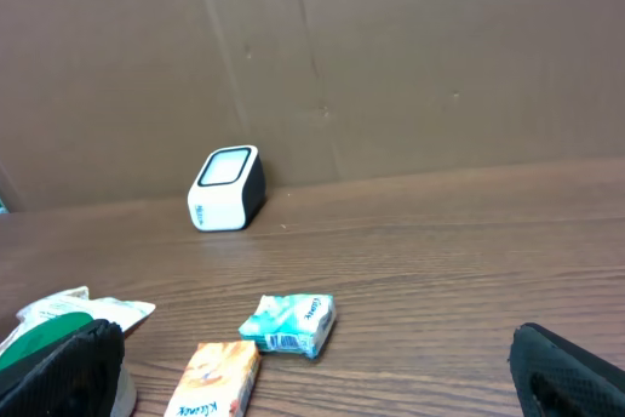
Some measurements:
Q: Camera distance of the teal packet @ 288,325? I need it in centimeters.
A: 32.4 cm
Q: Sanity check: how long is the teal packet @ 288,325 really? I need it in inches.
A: 3.1 in
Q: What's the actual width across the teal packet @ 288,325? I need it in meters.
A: 0.049 m
